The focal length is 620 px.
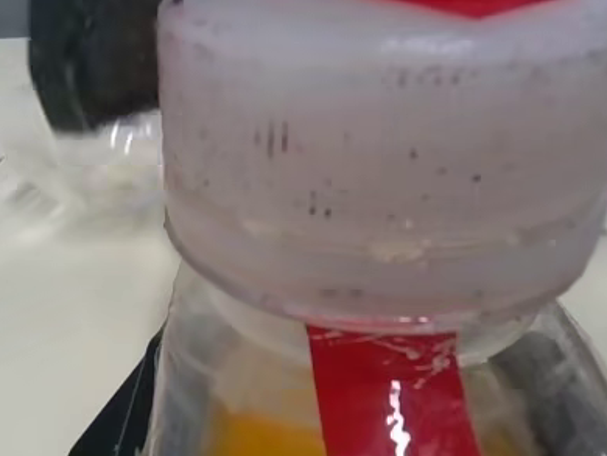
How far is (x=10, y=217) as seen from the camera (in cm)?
33.6

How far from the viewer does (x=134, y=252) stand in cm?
30.1

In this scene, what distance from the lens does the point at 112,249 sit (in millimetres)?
304

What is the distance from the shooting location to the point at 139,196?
338 mm

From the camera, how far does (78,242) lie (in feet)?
1.02

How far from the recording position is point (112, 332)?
255 mm
